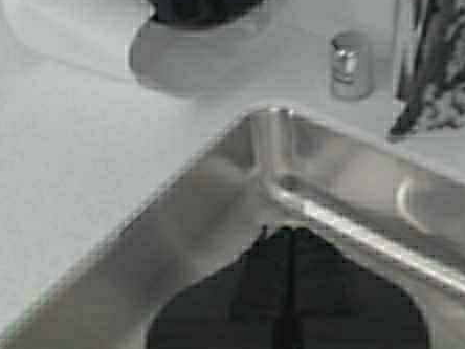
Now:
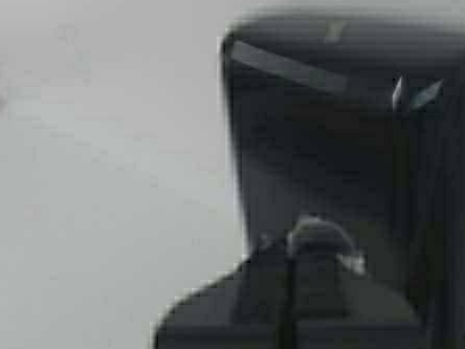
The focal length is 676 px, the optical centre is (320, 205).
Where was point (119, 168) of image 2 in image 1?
out of view
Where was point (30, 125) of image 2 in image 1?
out of view
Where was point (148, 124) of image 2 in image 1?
out of view
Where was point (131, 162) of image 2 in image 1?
out of view
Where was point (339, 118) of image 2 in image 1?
out of view
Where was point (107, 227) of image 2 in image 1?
out of view
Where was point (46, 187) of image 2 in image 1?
out of view
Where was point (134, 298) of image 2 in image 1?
out of view
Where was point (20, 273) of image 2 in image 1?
out of view
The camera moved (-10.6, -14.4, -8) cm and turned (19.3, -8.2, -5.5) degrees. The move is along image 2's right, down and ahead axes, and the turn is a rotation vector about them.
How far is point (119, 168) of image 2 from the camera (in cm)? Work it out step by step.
Match in image 1: out of view, so can't triangulate
Depth ≈ 132.7 cm
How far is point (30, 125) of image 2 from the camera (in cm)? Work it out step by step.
Match in image 1: out of view, so can't triangulate
Depth ≈ 158.4 cm
